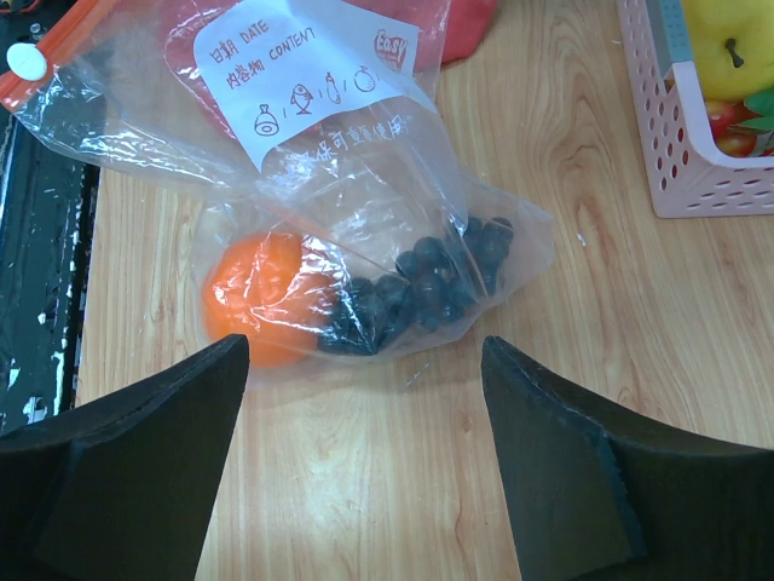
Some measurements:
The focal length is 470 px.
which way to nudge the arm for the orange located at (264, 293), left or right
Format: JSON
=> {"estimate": "left"}
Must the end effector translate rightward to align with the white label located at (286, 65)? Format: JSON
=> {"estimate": false}
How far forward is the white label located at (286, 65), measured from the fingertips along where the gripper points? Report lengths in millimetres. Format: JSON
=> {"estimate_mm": 108}
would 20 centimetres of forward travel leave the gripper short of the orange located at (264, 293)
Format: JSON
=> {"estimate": false}
